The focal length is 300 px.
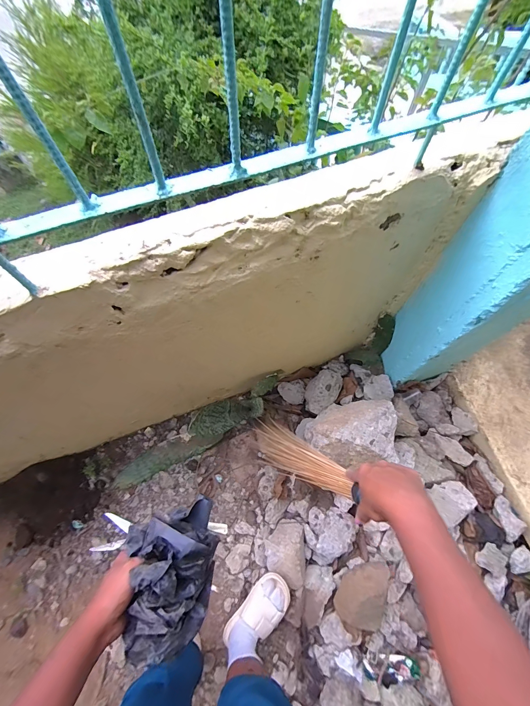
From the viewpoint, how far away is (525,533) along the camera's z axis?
91.2 centimetres

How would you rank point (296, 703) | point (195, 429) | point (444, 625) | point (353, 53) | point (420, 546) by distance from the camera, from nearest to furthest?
point (444, 625), point (420, 546), point (195, 429), point (296, 703), point (353, 53)

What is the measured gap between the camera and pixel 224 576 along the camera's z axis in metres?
0.916

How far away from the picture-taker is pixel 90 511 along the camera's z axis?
92.6 centimetres

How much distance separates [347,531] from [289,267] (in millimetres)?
805

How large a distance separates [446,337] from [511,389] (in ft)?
1.750

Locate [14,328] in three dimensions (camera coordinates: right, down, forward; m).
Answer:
(-0.377, -0.037, 0.453)

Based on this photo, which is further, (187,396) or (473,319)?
(187,396)

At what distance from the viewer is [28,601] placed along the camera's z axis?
84.0 cm

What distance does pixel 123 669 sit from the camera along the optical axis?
2.710 feet

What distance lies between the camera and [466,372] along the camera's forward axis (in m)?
1.084

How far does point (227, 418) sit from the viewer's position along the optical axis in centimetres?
91.9

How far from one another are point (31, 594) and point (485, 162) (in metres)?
1.507

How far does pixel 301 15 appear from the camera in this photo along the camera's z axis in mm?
1167

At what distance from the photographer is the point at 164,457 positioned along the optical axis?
0.987m

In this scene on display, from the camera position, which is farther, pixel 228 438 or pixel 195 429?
pixel 228 438

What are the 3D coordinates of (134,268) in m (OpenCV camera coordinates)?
(-0.204, -0.133, 0.471)

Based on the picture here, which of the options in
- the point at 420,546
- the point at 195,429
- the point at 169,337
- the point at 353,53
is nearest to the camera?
the point at 420,546

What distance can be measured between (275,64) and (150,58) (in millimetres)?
512

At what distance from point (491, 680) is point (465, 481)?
0.942 meters

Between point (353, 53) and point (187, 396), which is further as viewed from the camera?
point (353, 53)

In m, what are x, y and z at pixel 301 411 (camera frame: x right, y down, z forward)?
(0.134, 0.216, 1.117)

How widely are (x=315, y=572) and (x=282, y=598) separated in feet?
0.423
